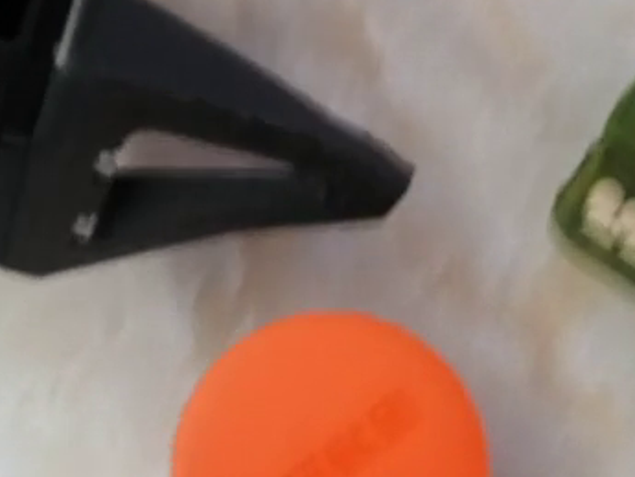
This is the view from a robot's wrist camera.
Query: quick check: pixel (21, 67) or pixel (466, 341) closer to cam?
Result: pixel (21, 67)
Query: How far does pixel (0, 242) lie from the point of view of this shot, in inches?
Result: 6.8
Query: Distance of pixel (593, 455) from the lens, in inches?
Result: 10.2
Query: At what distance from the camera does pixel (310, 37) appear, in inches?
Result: 12.3
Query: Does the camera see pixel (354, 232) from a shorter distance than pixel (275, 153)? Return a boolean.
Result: False
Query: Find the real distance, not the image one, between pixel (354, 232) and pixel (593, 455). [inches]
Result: 3.8
